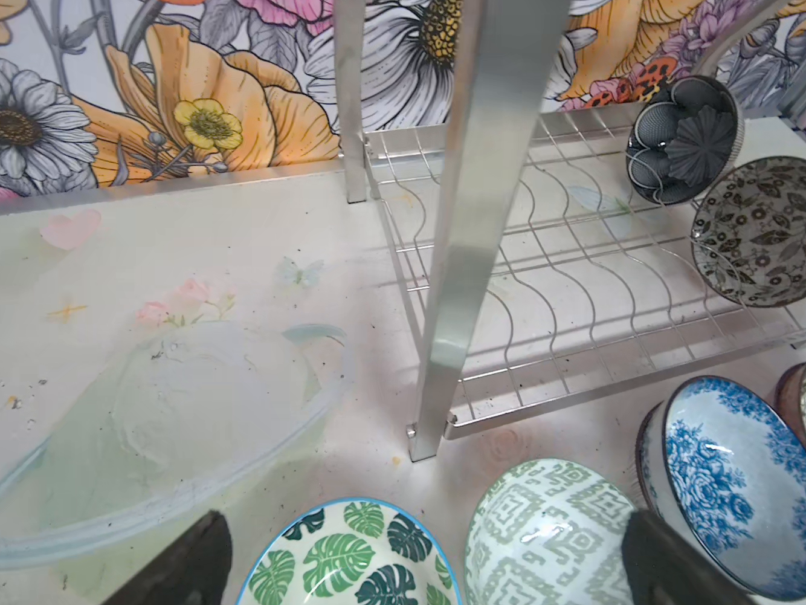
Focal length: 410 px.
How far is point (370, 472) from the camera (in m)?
0.304
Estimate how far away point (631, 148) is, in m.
0.456
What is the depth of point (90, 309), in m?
0.354
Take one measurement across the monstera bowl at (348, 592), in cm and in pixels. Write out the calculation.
Real size ≈ 11.8 cm
Edges: (241, 589), (460, 589)
Size in the image = 460 − 241 = 219 px
